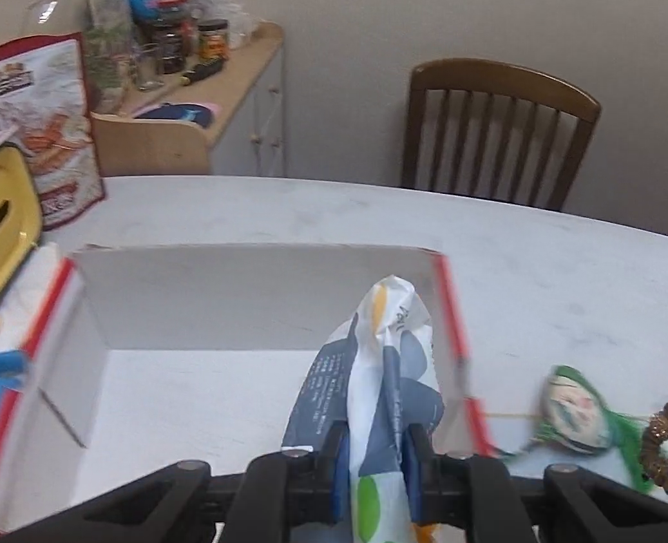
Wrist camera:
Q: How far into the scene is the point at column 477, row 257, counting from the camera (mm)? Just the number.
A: 493
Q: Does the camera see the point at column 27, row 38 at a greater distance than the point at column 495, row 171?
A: No.
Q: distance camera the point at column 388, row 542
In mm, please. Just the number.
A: 111
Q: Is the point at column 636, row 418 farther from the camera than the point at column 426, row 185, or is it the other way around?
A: point at column 426, row 185
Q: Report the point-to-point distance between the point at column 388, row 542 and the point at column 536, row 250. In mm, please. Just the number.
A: 463
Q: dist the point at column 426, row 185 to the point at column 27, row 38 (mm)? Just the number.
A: 960
